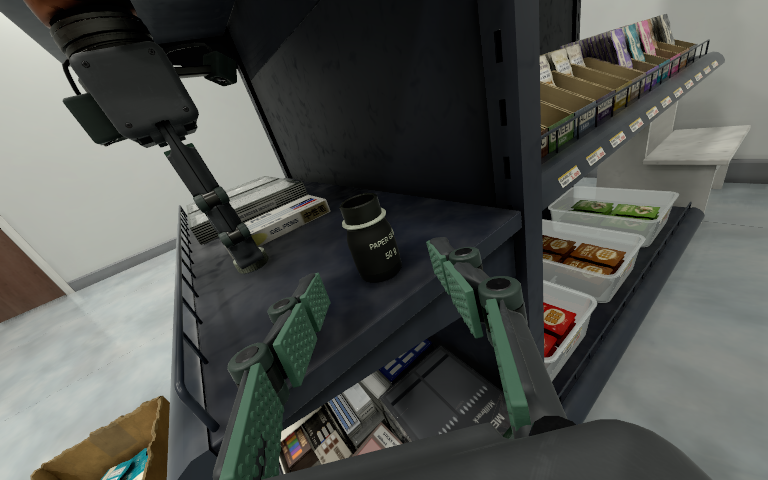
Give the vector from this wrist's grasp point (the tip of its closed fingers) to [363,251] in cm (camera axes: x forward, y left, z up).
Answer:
(4.7, 1.2, 1.9)

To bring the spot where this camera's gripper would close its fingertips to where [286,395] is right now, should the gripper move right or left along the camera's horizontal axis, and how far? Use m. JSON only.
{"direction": "left", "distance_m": 0.037}

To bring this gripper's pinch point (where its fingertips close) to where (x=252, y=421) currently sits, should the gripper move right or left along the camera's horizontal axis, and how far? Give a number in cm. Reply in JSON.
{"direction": "left", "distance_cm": 3.6}

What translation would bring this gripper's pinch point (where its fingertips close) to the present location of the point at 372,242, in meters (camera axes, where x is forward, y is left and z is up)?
(0.043, 0.005, 0.026)

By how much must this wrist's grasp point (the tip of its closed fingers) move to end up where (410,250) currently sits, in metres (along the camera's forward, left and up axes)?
(0.096, -0.029, 0.017)

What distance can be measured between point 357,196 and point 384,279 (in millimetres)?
72

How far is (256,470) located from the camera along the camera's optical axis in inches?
2.90

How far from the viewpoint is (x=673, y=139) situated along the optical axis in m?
1.128

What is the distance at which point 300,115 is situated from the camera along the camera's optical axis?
1.976 ft

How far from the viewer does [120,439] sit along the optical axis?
60.7 centimetres

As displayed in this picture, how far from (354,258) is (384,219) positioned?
0.134 feet

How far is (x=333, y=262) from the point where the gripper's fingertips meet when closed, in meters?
0.127

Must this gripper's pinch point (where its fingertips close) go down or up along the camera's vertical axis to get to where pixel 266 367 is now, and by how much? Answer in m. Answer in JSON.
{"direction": "down", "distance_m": 0.023}

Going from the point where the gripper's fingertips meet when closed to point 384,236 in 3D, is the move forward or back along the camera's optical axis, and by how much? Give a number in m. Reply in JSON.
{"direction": "forward", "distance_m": 0.047}

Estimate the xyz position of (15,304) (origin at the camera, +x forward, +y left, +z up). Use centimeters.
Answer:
(217.6, 292.1, -51.1)

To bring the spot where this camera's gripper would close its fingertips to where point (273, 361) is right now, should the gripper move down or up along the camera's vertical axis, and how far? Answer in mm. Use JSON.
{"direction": "down", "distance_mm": 23}

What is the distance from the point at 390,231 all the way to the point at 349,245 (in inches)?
1.38

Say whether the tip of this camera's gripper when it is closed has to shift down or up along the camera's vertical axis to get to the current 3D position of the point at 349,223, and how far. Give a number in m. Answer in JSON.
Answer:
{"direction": "up", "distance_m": 0.040}

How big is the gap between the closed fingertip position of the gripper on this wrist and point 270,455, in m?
0.097

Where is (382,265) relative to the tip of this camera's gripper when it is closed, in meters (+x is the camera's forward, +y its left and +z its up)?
(0.053, -0.003, 0.007)
